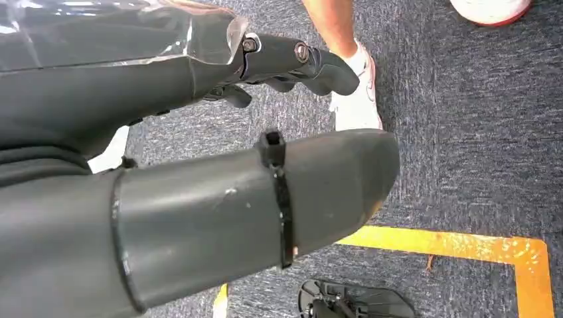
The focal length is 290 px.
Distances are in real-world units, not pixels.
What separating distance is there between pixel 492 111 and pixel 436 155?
123 millimetres

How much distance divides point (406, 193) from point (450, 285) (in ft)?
0.580

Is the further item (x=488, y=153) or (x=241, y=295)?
(x=241, y=295)

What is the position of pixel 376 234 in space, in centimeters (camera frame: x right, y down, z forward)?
(18.1, 15.0, 57.5)

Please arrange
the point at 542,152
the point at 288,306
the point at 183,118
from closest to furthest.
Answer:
the point at 542,152 < the point at 288,306 < the point at 183,118

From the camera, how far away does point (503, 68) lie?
52.3cm

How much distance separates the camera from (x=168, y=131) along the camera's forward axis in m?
0.974

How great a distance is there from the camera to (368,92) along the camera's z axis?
574mm

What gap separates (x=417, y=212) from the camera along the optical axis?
1.790 feet

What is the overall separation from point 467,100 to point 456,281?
1.100 feet

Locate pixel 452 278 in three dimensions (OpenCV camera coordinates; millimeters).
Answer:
(294, 209, 498)

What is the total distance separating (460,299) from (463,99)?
1.202ft

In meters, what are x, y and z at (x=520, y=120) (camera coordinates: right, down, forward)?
(0.411, -0.071, 0.495)

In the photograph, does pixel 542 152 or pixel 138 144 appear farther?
pixel 138 144

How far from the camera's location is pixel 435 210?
53.1cm

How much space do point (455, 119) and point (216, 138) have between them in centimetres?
61.7

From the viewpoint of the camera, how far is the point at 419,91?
58.8 centimetres

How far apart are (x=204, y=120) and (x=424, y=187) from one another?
0.657 m

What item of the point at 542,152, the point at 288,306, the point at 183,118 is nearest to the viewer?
the point at 542,152

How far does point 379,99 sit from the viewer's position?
62.7cm

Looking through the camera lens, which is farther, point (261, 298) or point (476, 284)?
point (261, 298)

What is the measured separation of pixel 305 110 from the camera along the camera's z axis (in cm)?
71.7

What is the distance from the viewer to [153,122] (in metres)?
1.032
